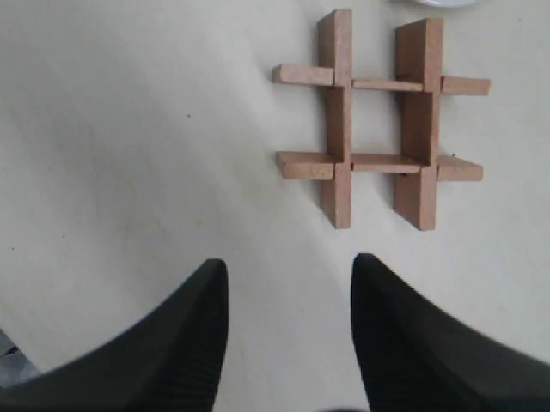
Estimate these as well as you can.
Quick one: depth of the surface at x=527, y=166, in mm?
It's roughly 189 mm from the lens.
Is the surface at x=462, y=356 more than 40 mm from where the picture was taken? Yes or no?
yes
please estimate depth for the surface at x=226, y=44
(in mm)
Its depth is about 160 mm.
So how far away from us is the surface at x=259, y=261 in this picture, in mm?
Somewhere near 181 mm.
If I'm looking through this camera, how far away is the surface at x=266, y=153, in mm?
Its depth is about 171 mm.
Would you say the surface at x=413, y=67 lies more than 80 mm from where the camera is? Yes or no?
yes
